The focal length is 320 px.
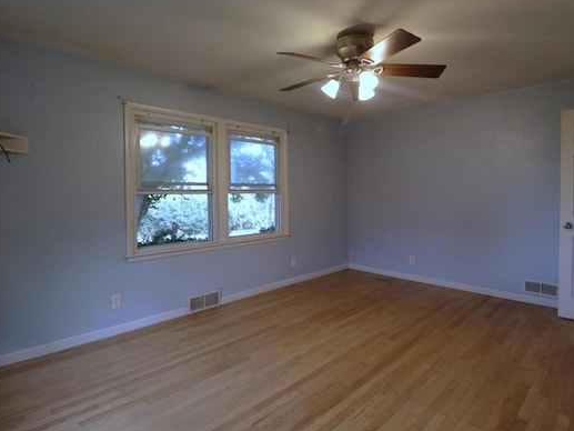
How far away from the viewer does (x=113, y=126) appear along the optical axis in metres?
2.94

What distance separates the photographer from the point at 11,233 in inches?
98.8

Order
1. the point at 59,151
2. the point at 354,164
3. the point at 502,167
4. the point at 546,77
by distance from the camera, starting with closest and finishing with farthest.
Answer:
the point at 59,151 → the point at 546,77 → the point at 502,167 → the point at 354,164

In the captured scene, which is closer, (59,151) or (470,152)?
(59,151)

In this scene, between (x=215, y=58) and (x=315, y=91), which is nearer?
(x=215, y=58)

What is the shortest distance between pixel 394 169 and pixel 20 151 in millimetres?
4258

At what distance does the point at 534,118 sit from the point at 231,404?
410 centimetres

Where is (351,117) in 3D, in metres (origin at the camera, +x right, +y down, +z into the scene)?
(1.00, -1.52, 4.93)

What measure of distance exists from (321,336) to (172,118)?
257cm

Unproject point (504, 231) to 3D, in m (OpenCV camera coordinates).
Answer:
(2.59, 0.19, 3.80)

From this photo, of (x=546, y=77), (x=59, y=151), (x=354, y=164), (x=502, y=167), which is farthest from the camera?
(x=354, y=164)

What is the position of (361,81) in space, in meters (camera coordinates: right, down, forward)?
(0.55, -1.00, 2.37)

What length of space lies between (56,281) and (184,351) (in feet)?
3.93

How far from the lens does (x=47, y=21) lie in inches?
86.1

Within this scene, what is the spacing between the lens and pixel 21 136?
2.49 metres

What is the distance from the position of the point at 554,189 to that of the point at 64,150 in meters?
4.79

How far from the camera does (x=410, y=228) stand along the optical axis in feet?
15.2

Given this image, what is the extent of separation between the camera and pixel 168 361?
8.35 feet

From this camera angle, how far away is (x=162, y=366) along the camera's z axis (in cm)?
248

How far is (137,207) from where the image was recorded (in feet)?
10.3

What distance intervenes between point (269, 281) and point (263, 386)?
2086 millimetres

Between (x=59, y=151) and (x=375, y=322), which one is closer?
(x=59, y=151)

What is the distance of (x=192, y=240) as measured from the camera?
3.60 meters
